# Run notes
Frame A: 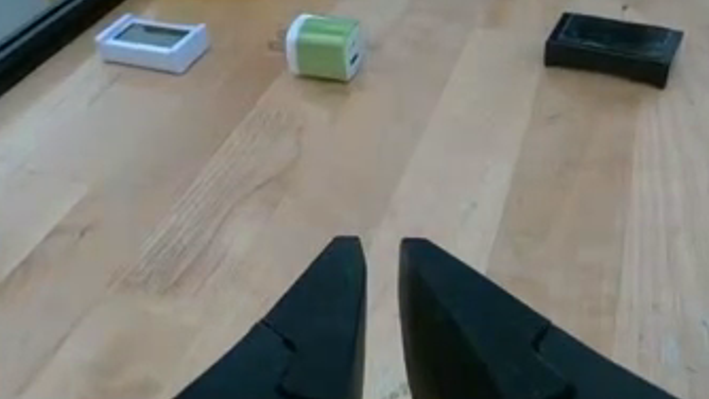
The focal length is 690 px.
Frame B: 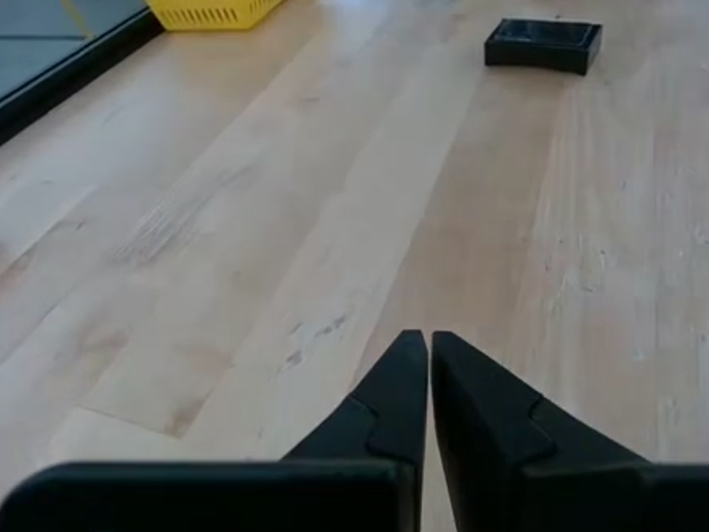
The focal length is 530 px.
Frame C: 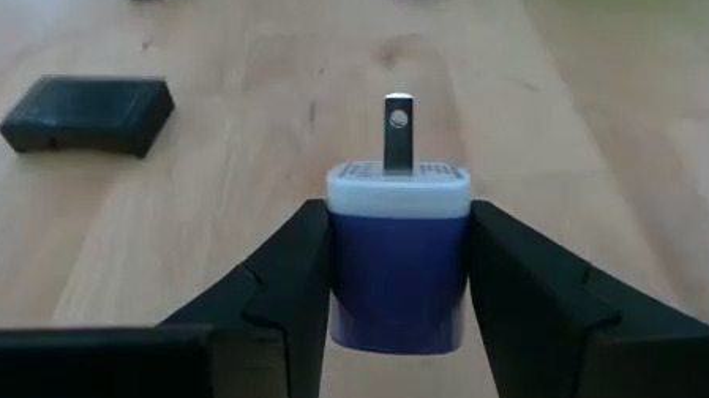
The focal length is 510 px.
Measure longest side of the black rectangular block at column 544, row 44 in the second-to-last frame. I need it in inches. 2.5 inches.
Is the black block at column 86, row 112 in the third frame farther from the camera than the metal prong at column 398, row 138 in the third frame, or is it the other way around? The black block.
